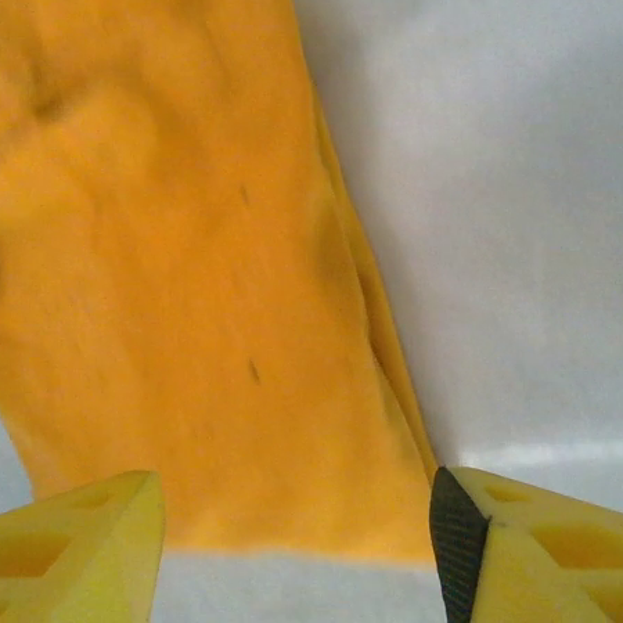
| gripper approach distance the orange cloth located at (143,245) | 12.3 cm |
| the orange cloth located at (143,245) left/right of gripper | Left |
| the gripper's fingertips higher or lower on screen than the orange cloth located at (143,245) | Lower |
